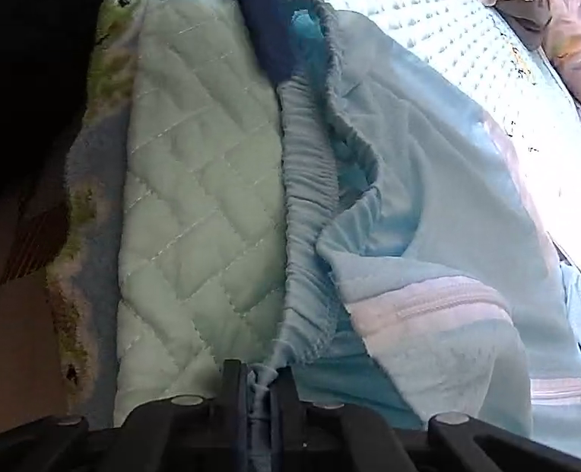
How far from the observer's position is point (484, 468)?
0.071 metres

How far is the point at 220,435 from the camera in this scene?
0.300ft

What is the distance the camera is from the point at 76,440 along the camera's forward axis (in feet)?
0.262

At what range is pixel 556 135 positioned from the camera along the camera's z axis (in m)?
0.828

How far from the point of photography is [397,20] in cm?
47.0

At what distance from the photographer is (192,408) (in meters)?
0.096

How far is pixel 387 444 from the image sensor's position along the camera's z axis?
81 mm

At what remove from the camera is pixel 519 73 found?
31.86 inches

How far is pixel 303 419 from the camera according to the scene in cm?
9.9
